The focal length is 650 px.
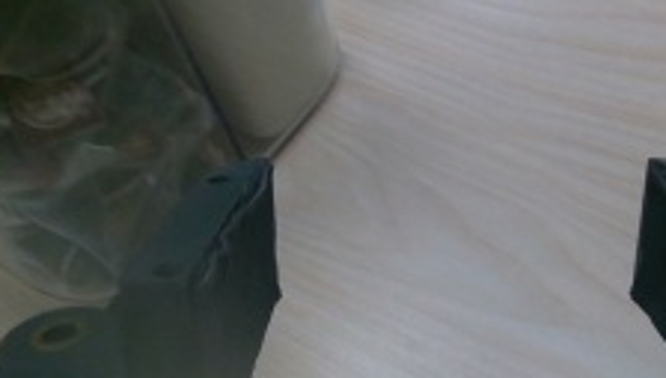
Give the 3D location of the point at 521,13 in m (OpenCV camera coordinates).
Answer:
(0.080, -0.075, 0.265)

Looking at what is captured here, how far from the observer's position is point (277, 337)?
0.206 metres

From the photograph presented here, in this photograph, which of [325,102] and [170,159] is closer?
[170,159]

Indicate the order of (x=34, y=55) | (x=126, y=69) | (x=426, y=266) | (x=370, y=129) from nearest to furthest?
(x=34, y=55) → (x=126, y=69) → (x=426, y=266) → (x=370, y=129)

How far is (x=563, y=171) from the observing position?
215 mm

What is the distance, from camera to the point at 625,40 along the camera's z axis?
0.795 feet

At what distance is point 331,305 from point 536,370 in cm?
6.6

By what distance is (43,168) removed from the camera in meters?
0.184

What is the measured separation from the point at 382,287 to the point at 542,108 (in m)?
0.090

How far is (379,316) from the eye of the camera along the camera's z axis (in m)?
0.201

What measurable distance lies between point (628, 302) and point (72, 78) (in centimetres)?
16.6

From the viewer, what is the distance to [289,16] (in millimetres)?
221

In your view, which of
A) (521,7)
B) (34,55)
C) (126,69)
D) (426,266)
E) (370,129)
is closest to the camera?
(34,55)

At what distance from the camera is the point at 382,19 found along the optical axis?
0.283 m

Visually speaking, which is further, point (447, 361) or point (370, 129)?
point (370, 129)

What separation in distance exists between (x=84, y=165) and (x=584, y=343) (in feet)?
0.494

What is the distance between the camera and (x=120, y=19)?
17.7 centimetres

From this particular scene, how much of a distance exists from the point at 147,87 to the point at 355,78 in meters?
0.098

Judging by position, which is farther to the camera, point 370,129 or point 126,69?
point 370,129

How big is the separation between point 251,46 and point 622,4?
0.509 ft

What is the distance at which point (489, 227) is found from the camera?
0.686 feet

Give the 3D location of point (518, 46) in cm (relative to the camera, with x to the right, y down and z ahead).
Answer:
(7.5, -5.8, 25.4)

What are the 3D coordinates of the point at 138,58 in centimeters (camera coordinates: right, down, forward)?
(-5.4, -3.7, 18.6)
